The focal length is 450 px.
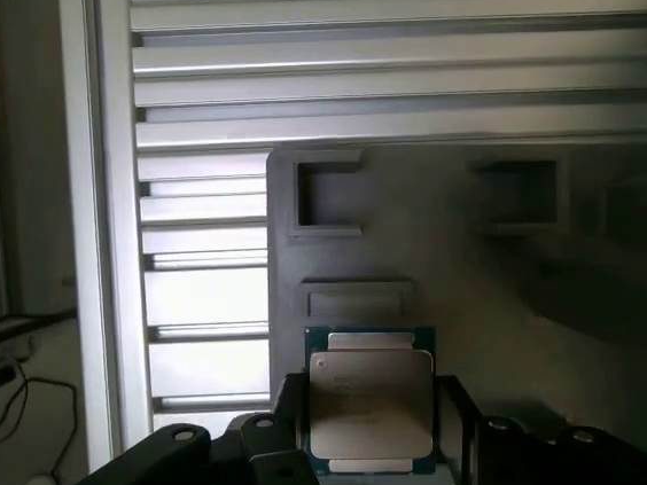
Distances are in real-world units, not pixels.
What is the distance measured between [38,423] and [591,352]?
124.7cm

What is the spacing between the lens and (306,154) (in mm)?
199

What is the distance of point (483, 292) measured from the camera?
23.4 centimetres

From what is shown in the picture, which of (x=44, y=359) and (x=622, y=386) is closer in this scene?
(x=622, y=386)

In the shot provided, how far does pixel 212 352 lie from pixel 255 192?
89mm

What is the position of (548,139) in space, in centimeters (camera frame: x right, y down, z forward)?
(12.0, -5.5, 23.7)

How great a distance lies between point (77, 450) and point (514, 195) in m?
1.21

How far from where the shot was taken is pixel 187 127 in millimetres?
241

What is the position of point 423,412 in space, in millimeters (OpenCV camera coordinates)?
(31, 52, 136)

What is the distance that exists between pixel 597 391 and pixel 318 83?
22.2cm

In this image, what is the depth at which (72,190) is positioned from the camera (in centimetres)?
24.2

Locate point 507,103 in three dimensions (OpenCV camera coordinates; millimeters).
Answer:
(98, -74, 238)

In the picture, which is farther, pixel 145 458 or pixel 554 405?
pixel 554 405

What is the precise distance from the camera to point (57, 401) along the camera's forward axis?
3.554 feet

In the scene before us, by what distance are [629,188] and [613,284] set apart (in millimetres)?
72

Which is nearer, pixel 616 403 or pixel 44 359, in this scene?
pixel 616 403

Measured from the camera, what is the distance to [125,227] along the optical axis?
244 millimetres

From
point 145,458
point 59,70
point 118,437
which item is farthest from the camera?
point 59,70

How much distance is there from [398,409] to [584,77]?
206 millimetres

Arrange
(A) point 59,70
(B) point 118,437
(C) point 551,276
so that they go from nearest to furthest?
(C) point 551,276
(B) point 118,437
(A) point 59,70

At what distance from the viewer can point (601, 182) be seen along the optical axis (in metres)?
0.23

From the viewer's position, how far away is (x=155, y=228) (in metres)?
0.24

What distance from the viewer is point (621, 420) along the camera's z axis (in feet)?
0.77
